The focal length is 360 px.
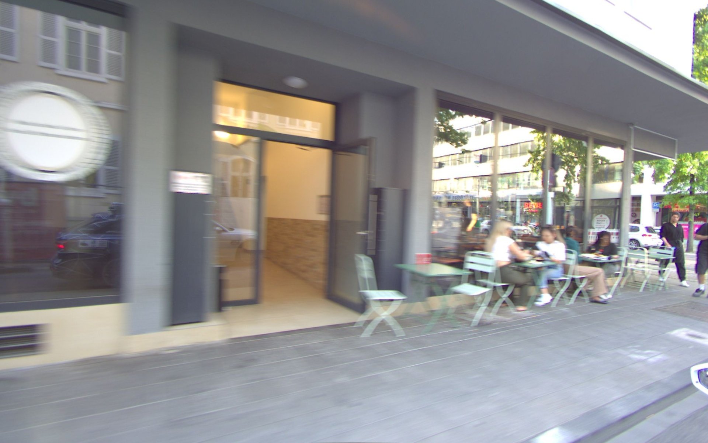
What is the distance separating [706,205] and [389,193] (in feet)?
92.6

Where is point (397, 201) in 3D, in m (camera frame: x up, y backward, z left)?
(0.31, -5.18, -0.58)

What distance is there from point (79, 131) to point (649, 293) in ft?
30.9

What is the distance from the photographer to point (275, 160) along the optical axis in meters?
8.62

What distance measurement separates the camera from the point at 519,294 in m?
5.53

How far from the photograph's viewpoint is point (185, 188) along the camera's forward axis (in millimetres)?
3734

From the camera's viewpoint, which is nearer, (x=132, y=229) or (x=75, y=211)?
(x=132, y=229)

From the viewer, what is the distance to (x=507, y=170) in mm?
40589

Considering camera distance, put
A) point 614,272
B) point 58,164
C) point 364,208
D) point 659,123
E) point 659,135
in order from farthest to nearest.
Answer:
1. point 659,135
2. point 659,123
3. point 614,272
4. point 364,208
5. point 58,164

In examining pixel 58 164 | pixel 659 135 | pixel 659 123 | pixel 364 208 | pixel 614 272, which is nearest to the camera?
pixel 58 164

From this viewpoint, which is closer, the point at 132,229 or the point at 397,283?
the point at 132,229

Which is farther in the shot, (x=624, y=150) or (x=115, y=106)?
(x=624, y=150)

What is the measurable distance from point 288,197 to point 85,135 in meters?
4.67

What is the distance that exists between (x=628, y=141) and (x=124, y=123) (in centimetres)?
968

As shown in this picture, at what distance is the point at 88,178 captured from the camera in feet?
10.9

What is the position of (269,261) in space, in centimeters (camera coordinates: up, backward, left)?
(-87, -877, 211)

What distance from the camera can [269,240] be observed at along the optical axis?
8.93m

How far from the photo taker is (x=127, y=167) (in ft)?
11.1

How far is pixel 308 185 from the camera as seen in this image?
6.75 m

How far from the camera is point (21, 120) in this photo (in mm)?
3036

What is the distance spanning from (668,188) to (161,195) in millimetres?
31353

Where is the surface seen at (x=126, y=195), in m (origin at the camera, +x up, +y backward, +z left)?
(0.25, -3.38, 2.14)

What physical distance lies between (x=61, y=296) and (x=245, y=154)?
5343 mm
